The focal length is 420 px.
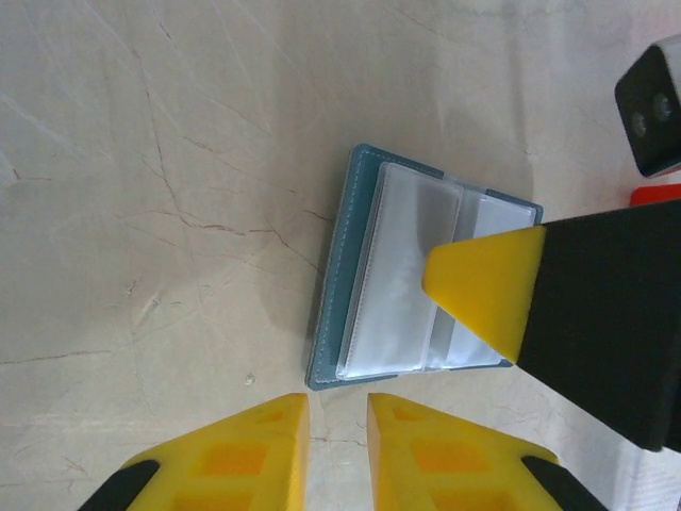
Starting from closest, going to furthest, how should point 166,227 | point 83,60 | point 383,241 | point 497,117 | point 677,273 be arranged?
point 677,273 → point 83,60 → point 166,227 → point 383,241 → point 497,117

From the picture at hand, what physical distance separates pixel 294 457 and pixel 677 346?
0.084 meters

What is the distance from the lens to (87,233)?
12.9 centimetres

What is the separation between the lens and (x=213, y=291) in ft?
0.508

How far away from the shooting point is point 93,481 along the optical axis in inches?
5.54

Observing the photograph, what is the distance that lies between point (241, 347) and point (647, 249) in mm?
134

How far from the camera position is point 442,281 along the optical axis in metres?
0.124

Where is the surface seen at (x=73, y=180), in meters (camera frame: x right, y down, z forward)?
(-0.078, -0.023, 0.124)

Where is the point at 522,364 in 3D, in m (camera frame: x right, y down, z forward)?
(0.046, 0.026, 0.101)

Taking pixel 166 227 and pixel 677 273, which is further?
pixel 166 227

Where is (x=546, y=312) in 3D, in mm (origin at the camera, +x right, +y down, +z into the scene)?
(51, 13, 99)

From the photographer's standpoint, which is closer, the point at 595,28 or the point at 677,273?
the point at 677,273

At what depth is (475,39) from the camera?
0.693 ft

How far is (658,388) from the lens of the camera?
90mm

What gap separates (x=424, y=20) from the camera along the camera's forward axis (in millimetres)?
191

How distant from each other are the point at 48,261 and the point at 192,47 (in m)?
0.082

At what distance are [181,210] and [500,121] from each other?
18.1cm

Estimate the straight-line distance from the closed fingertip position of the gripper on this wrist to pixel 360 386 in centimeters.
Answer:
11.5

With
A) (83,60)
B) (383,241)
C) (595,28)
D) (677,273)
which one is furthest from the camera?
(595,28)

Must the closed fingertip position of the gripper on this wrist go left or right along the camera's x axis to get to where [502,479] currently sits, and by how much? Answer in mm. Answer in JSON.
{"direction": "right", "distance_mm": 23}

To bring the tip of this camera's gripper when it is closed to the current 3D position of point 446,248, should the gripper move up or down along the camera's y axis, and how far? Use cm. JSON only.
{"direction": "up", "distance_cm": 3.8}

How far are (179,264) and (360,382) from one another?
0.340 feet

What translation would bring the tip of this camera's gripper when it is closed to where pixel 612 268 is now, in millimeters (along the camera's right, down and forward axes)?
(62, -32, 1)

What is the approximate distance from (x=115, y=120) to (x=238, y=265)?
63 mm

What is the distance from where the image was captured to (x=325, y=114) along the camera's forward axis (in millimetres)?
169

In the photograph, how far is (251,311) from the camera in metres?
0.165
